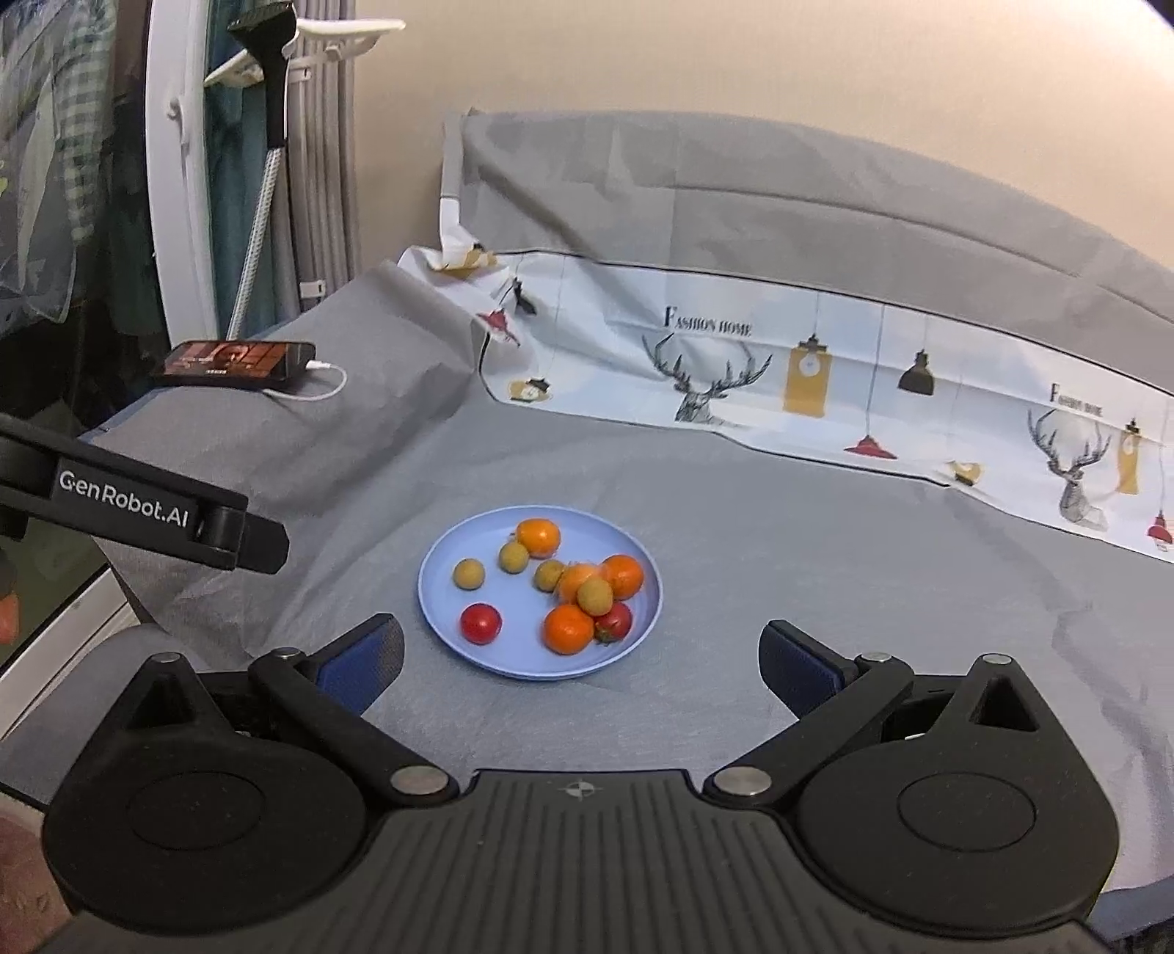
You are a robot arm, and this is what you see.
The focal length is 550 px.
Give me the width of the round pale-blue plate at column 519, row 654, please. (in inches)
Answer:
7.8in
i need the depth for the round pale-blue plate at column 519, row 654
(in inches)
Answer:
15.7in
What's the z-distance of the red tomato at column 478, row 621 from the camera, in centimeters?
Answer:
39.8cm
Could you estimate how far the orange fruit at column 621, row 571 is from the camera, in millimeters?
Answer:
446mm
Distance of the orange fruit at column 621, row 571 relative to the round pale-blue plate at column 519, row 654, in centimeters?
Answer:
10.9cm
